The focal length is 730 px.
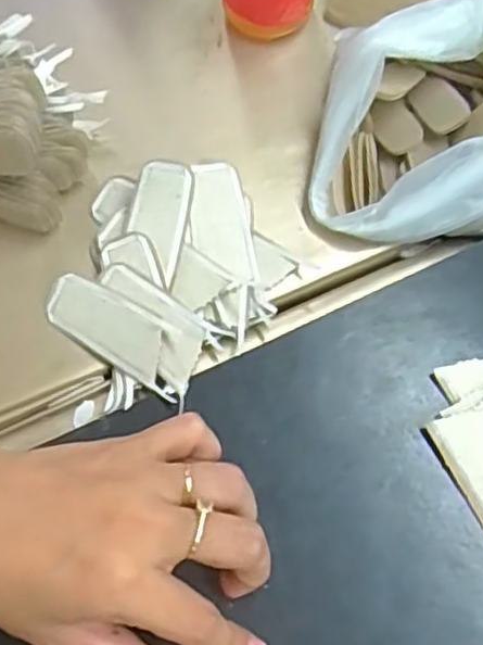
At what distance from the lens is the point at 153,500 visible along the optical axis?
269mm

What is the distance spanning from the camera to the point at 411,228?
36.5 cm

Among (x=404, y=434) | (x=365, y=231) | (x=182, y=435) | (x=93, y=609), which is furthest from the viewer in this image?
(x=365, y=231)

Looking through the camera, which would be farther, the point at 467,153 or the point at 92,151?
the point at 92,151

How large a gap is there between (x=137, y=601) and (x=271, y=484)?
0.292 feet

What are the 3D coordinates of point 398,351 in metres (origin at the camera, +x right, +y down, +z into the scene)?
(0.074, 0.014, 0.341)

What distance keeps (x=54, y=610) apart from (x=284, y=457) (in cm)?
11.8

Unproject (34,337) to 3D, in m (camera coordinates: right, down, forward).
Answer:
(-0.103, 0.008, 0.365)

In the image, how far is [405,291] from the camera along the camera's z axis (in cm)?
35.3

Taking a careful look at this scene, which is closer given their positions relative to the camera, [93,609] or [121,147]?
[93,609]

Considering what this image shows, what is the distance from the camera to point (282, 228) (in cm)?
38.4

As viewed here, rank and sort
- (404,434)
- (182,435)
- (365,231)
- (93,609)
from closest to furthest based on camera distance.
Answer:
(93,609) < (182,435) < (404,434) < (365,231)

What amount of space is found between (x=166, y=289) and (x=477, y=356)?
0.149 m

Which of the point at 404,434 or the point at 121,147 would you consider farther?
the point at 121,147

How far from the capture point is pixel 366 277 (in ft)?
1.266

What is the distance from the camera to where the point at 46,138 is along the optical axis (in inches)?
14.36

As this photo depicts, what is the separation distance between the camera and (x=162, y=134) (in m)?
0.408

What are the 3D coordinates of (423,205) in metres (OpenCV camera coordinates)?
(0.088, -0.056, 0.356)

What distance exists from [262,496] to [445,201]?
16.4cm

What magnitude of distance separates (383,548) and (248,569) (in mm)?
71

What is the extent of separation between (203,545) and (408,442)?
11.3cm

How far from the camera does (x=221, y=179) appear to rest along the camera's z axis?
377 millimetres

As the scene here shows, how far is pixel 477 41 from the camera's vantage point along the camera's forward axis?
366mm
